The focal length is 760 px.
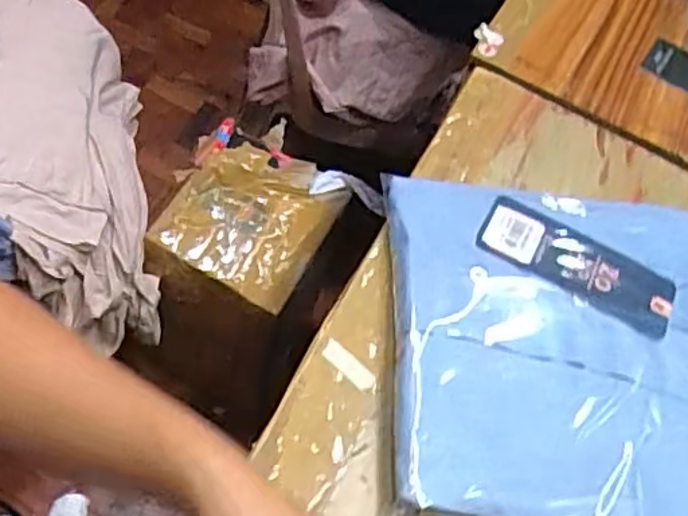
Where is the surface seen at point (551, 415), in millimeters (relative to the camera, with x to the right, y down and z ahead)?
(114, 86, 440)

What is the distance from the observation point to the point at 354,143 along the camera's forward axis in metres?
1.17

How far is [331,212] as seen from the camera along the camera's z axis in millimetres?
1032

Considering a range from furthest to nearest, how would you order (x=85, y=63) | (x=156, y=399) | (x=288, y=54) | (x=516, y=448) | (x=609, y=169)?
(x=288, y=54), (x=85, y=63), (x=609, y=169), (x=516, y=448), (x=156, y=399)

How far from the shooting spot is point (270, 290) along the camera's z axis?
971 millimetres

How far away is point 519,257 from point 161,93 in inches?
50.49

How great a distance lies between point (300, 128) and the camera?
1.19 metres

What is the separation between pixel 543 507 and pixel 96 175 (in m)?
0.70

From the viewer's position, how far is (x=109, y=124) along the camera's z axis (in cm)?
99.8

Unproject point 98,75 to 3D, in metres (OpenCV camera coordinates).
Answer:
(-0.334, -0.248, 0.988)

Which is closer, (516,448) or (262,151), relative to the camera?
(516,448)

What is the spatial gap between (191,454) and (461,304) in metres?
0.21

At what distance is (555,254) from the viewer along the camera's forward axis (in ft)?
1.59

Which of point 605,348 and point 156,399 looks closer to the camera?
point 156,399

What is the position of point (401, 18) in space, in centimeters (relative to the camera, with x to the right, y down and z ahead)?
(7.4, -31.2, 97.1)

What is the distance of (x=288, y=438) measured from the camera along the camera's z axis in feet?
1.40

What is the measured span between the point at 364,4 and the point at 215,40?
2.655 feet

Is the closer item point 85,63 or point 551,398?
point 551,398

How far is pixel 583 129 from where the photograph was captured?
573mm

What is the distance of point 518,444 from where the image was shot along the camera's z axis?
42.9 cm

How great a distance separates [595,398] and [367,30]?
667 millimetres

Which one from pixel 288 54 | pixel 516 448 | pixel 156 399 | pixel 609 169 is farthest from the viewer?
pixel 288 54
